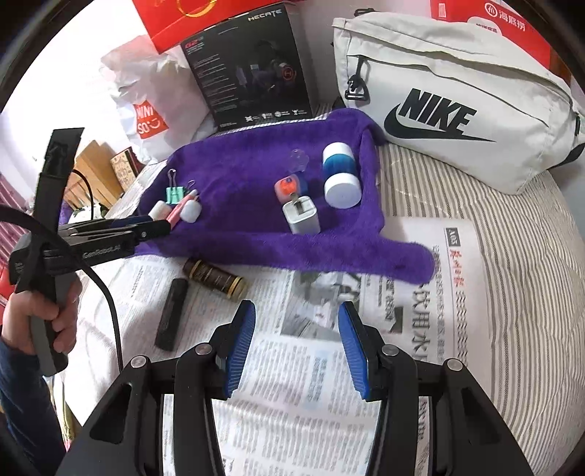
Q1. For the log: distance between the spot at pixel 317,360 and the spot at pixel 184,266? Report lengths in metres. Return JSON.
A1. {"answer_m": 0.168}

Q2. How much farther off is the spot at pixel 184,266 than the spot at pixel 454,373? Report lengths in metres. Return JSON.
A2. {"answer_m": 0.167}

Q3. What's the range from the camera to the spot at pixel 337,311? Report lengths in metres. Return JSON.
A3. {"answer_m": 0.175}

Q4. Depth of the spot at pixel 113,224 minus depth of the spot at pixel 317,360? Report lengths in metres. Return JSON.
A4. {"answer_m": 0.026}

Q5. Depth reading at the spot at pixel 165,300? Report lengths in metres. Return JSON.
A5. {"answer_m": 0.219}

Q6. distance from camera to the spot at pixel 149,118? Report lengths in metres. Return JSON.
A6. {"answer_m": 0.309}

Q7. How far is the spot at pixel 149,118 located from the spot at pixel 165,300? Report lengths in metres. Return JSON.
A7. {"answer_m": 0.349}

